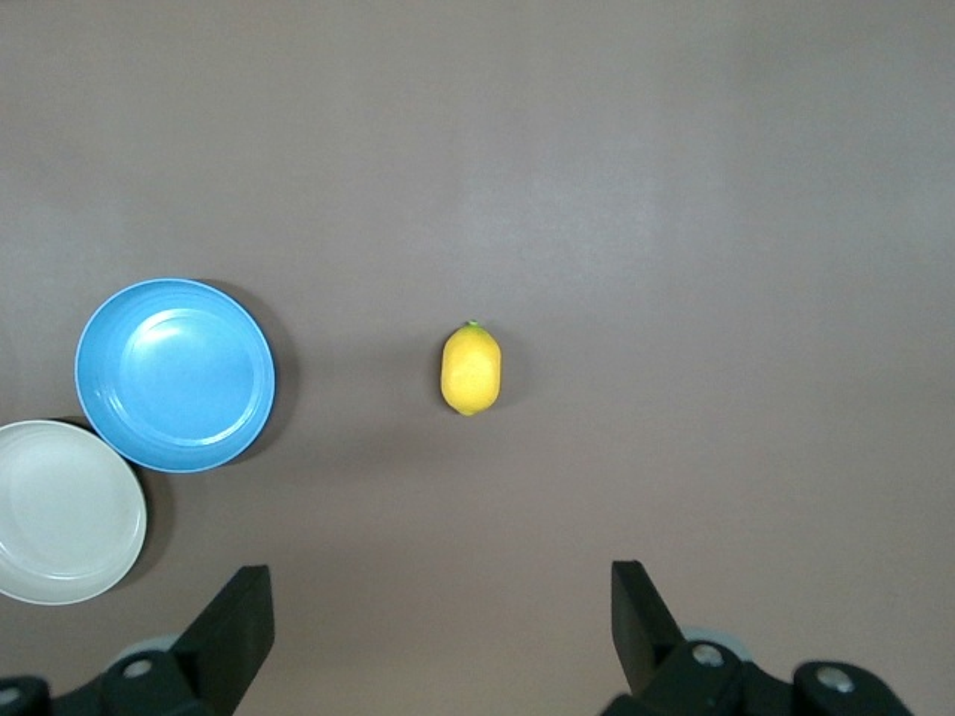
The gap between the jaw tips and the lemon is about 39.0 cm.
